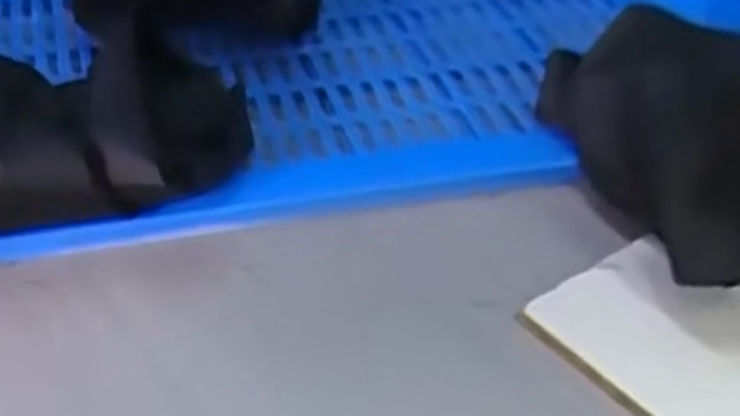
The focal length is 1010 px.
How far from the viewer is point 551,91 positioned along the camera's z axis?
2.154 feet

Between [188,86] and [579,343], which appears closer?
[579,343]

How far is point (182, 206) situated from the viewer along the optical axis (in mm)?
580

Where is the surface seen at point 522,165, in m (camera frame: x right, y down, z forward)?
(0.091, -0.026, 0.641)

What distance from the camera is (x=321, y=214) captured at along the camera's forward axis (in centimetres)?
60.4

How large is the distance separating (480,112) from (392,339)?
0.210 meters

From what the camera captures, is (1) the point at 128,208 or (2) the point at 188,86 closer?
(1) the point at 128,208

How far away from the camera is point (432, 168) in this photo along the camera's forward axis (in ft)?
2.082

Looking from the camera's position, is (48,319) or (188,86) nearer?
(48,319)

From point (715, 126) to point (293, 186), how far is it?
237 millimetres

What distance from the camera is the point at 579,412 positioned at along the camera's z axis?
514 mm

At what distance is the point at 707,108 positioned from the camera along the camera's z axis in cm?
61.1

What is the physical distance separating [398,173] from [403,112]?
0.222 ft

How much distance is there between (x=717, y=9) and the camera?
74.5cm

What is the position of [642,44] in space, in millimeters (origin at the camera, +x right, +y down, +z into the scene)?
(159, -98, 639)

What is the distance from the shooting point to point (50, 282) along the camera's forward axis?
557mm

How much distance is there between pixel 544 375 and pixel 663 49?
0.223m

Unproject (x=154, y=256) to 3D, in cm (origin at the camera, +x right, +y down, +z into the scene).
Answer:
(-12.3, 2.8, 56.8)

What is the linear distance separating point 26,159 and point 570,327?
0.987 feet

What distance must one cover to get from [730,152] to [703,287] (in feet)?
0.268

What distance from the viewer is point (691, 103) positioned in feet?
2.022
